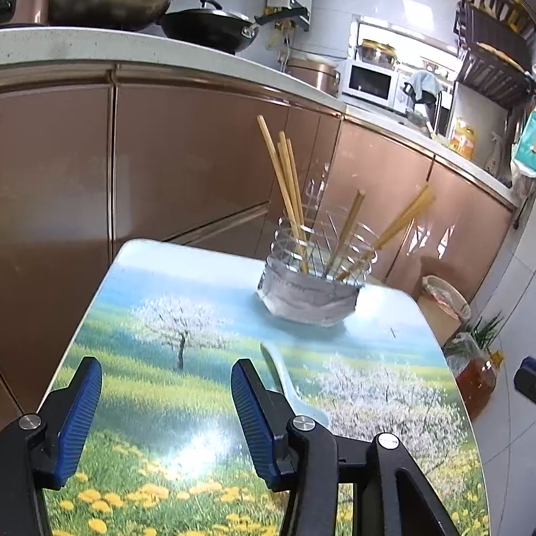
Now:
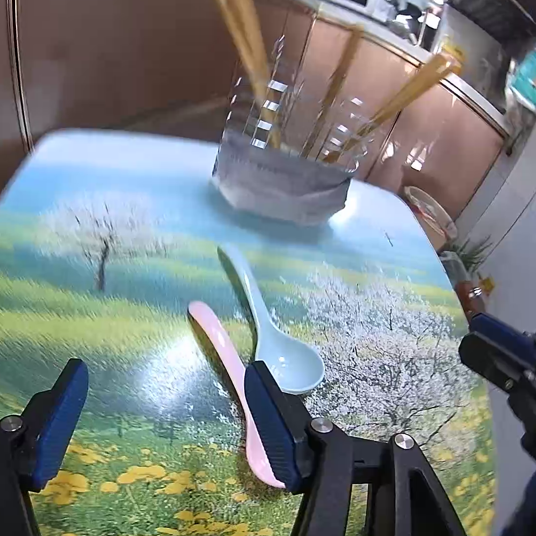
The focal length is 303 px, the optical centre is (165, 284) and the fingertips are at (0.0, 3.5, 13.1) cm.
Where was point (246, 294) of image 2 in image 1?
[279, 376]
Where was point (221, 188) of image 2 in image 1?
[264, 299]
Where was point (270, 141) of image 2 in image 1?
[301, 268]
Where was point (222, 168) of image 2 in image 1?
[266, 286]
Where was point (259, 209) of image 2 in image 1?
[291, 316]
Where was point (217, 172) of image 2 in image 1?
[262, 288]
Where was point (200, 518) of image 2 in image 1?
[243, 519]
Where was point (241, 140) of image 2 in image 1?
[280, 266]
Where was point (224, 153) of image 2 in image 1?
[268, 275]
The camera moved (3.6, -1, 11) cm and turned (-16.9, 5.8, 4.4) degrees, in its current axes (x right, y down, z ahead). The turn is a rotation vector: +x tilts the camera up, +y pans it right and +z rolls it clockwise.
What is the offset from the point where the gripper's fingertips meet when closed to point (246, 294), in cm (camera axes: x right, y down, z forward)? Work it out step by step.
In image 1: (279, 376)
Lens distortion: too large to triangulate
Estimated depth ≈ 23.0 cm
Right of the camera ≈ 6.3 cm
Down from the camera ≈ 0.8 cm
From the fingertips = (right, down, depth) - fingertips = (6.3, 0.8, 23.0) - (0.0, 3.5, 13.1) = (6.3, -2.7, 9.9) cm
Would the fingertips close on that exact spot? no
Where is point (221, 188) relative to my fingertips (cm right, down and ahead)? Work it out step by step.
In image 1: (264, 299)
Lens distortion: too large to triangulate
Estimated depth ≈ 29.2 cm
Right of the camera ≈ 5.7 cm
Down from the camera ≈ -9.7 cm
From the fingertips = (right, down, depth) - fingertips = (5.7, -9.7, 29.2) - (0.0, 3.5, 13.1) = (5.7, -13.2, 16.1) cm
Would the fingertips close on that exact spot? no
